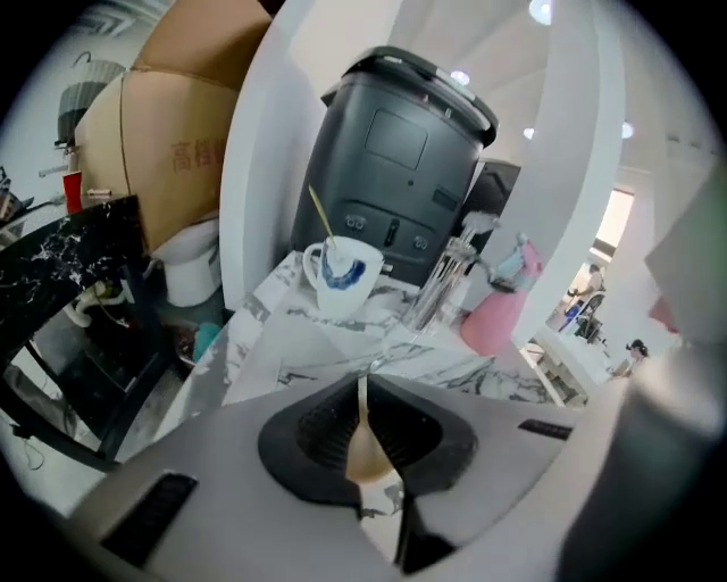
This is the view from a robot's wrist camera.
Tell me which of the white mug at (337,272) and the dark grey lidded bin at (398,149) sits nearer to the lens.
The white mug
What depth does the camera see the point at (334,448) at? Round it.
7 cm
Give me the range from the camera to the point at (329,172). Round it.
40 cm
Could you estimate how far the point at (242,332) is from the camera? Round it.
12 cm
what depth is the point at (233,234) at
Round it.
44 cm
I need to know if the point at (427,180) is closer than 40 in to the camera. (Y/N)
Y
